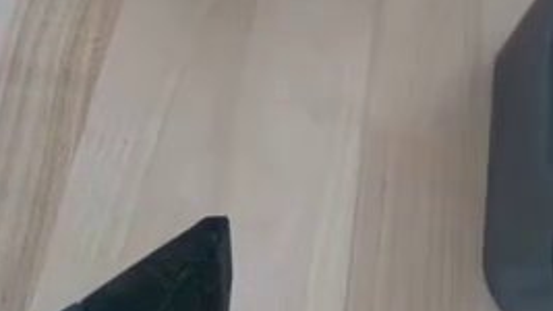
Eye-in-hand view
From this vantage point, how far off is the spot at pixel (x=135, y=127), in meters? About 0.23m
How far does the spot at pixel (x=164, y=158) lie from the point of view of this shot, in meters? About 0.22m
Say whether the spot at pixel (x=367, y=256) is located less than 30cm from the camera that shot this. Yes
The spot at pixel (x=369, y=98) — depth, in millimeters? About 248mm
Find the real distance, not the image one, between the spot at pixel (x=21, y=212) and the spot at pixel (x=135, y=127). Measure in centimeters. About 4cm
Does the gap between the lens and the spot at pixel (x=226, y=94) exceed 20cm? Yes
